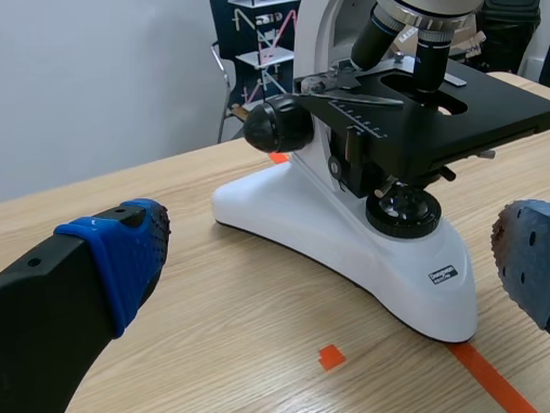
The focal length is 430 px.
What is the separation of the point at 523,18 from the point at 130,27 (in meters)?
1.874

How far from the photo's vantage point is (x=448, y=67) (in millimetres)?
338

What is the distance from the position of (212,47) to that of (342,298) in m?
1.145

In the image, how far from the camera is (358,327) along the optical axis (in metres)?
0.364

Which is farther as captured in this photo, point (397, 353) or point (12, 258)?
point (12, 258)

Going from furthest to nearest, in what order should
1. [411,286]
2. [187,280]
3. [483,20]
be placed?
1. [483,20]
2. [187,280]
3. [411,286]

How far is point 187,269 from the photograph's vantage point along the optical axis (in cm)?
43.4

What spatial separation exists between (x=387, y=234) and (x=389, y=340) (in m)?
0.090

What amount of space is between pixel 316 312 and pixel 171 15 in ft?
4.165

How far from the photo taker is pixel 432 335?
0.332 metres

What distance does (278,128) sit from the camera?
1.261ft

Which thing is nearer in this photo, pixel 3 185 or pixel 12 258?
pixel 12 258

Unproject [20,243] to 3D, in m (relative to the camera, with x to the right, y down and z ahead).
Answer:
(-0.282, 0.041, 0.482)

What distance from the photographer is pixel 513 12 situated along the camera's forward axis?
2078 mm

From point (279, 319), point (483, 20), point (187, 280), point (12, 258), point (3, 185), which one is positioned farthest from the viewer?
point (483, 20)

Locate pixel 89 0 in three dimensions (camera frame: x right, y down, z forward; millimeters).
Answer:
(-510, -567, 1215)

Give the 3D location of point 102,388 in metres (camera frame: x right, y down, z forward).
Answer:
(-0.136, 0.143, 0.334)

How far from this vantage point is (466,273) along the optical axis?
1.107 feet

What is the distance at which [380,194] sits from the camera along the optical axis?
36.5cm

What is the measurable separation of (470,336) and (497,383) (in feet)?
0.128

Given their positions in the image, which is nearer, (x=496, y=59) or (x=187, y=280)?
(x=187, y=280)

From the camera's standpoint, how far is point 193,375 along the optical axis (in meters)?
0.338

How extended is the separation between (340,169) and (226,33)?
1055mm
